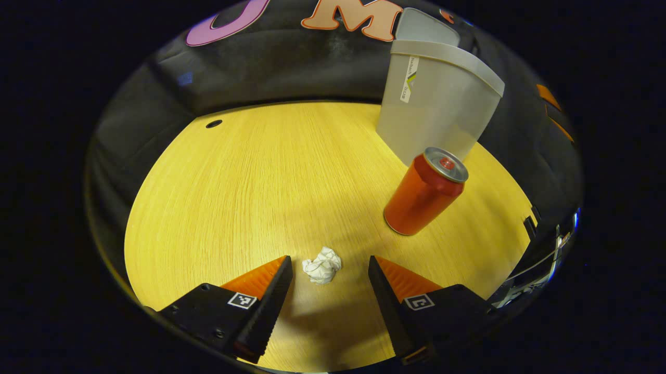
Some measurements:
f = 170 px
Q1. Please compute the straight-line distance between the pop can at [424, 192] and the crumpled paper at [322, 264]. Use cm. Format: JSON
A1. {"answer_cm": 12.5}

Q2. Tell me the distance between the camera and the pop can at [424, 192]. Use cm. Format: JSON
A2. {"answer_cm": 13.4}

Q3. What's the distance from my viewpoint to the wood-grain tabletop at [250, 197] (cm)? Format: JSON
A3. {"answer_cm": 21.2}

